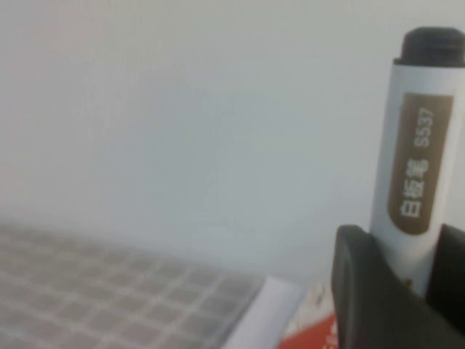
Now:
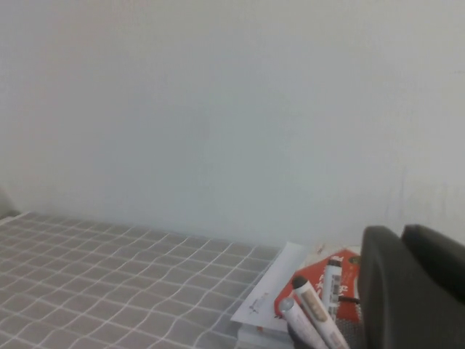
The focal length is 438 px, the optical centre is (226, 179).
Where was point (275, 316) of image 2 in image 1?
out of view
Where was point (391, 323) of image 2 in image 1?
on the gripper
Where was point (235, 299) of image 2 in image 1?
out of view
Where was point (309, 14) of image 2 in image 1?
out of view
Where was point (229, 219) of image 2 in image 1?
[187, 233]
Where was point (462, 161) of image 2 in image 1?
out of view
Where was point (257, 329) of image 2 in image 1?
out of view
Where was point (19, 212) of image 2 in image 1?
out of view
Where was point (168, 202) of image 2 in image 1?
[102, 205]
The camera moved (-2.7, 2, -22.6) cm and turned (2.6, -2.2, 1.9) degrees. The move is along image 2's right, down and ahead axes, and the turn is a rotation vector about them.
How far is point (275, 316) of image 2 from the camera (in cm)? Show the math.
Same point in image 1: out of view, so can't triangulate
Depth by eye ≈ 51.3 cm
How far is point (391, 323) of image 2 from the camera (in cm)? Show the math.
Same point in image 1: it moves with the camera, so can't triangulate
Depth by eye ≈ 6.5 cm
